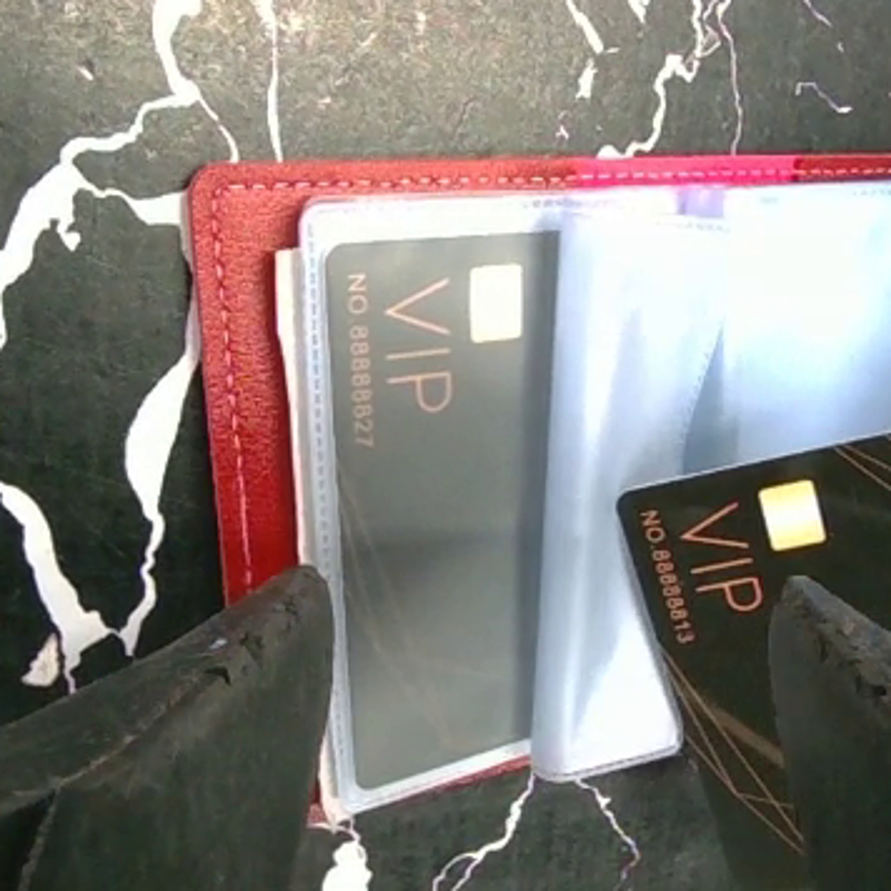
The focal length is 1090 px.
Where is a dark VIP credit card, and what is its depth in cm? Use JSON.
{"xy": [439, 304], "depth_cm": 15.8}
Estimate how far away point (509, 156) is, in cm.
16.5
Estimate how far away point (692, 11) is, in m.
0.172
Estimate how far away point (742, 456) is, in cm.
19.0
